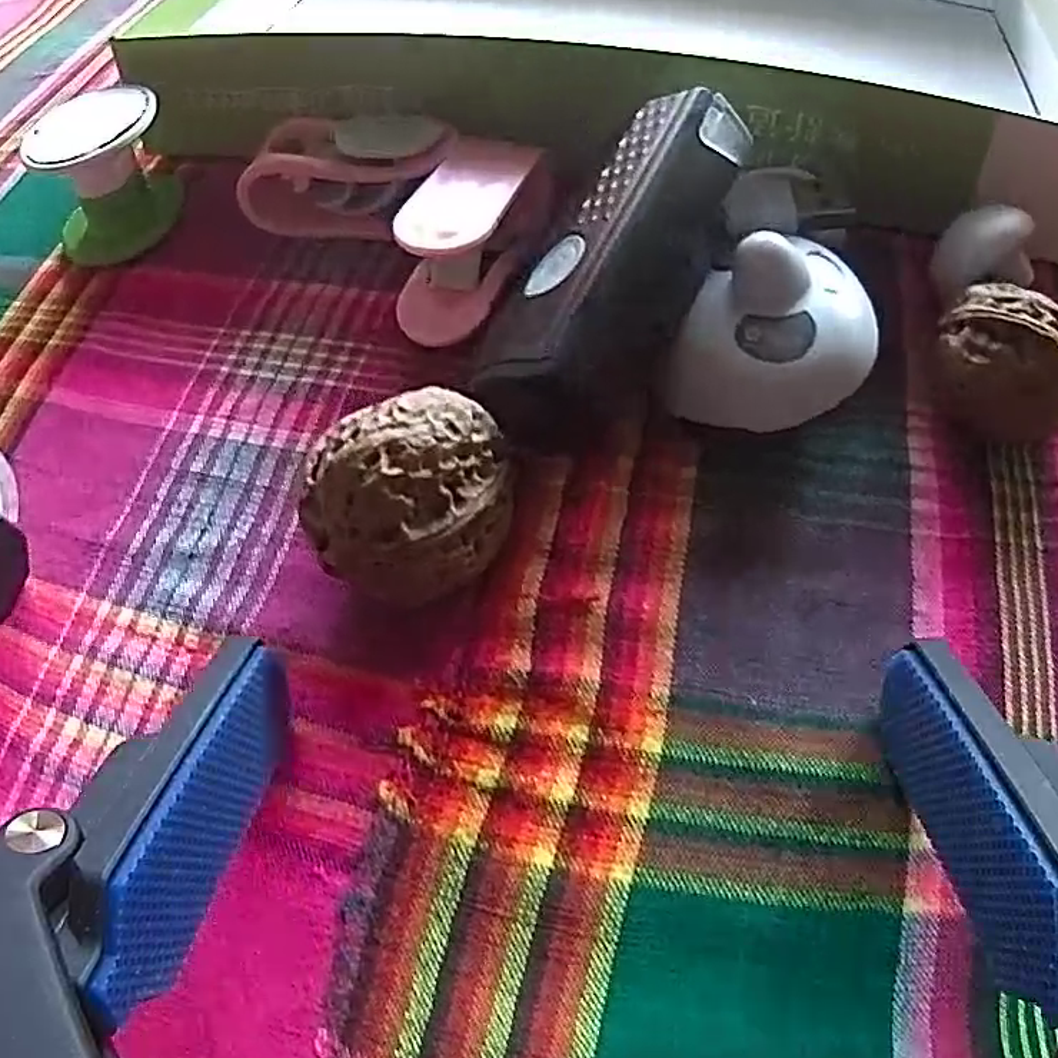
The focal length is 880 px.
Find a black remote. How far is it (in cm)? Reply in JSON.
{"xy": [614, 253], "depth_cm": 13.3}
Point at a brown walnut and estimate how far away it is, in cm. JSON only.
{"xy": [409, 511], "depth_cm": 11.2}
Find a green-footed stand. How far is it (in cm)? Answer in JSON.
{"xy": [106, 175], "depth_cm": 16.8}
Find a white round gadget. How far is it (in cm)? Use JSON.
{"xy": [778, 339], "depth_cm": 13.6}
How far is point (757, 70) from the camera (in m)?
0.159
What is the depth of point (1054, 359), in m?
0.132
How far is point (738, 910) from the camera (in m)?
0.098
